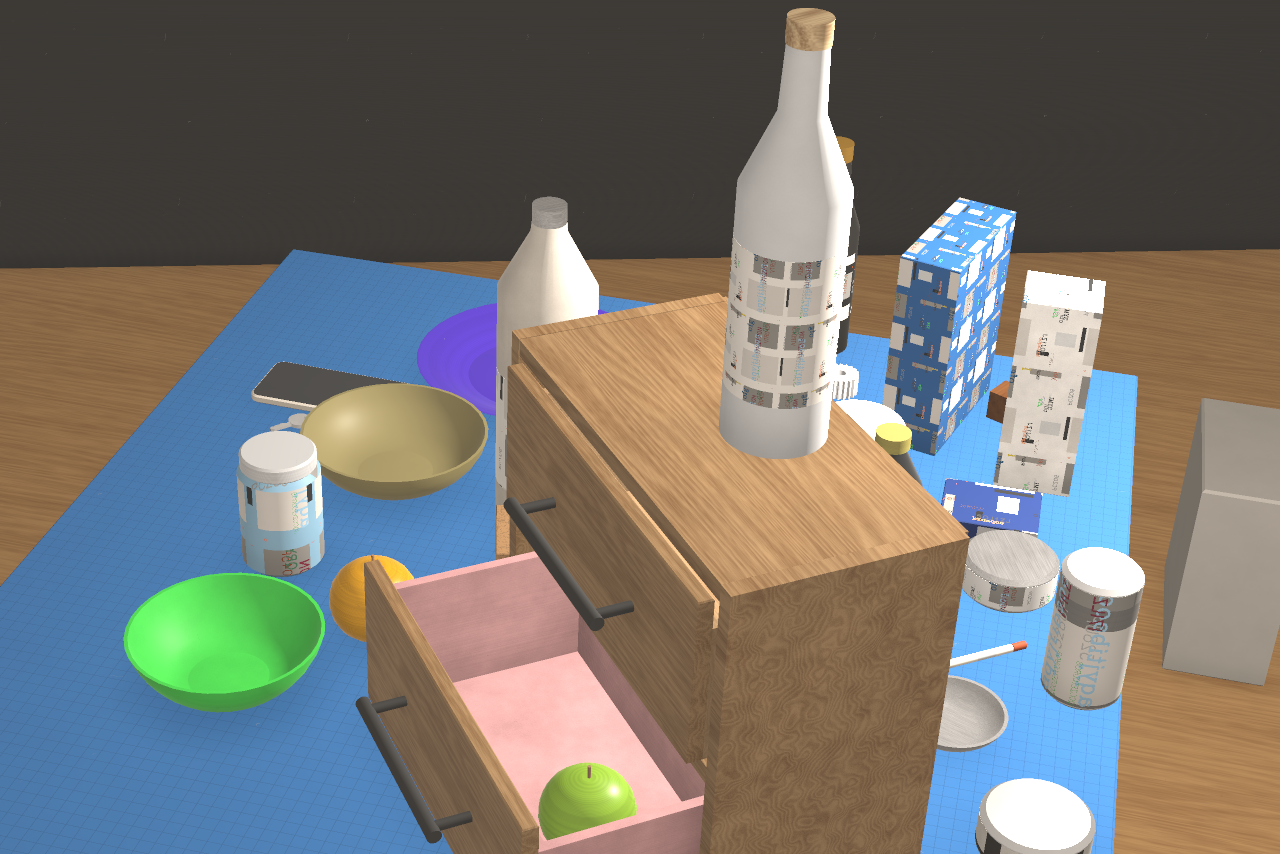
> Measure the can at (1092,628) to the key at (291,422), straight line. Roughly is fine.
Measured point to point, the can at (1092,628) and the key at (291,422) are 3 feet apart.
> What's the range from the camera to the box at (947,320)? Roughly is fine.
The box at (947,320) lies at roughly 6 feet from the camera.
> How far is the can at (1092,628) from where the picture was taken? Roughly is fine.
Along the camera's viewing axis, the can at (1092,628) is 5 feet out.
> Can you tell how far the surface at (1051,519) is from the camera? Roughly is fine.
The surface at (1051,519) is at a depth of 6 feet.
